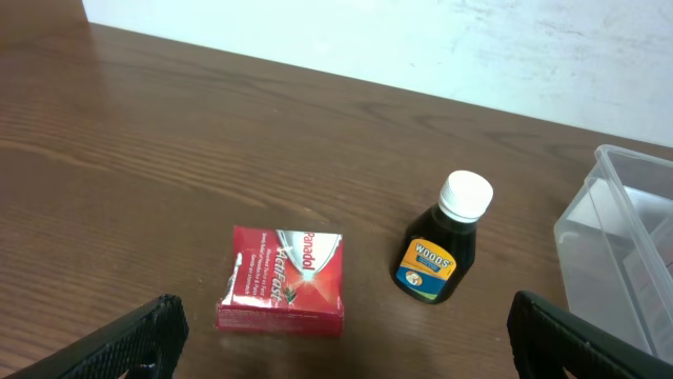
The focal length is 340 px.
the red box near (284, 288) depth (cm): 23.3
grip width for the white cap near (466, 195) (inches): 1.2
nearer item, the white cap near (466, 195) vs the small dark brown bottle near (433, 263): white cap
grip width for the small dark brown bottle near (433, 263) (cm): 4.8
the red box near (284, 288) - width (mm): 76
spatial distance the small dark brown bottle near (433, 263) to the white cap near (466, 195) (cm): 6.1
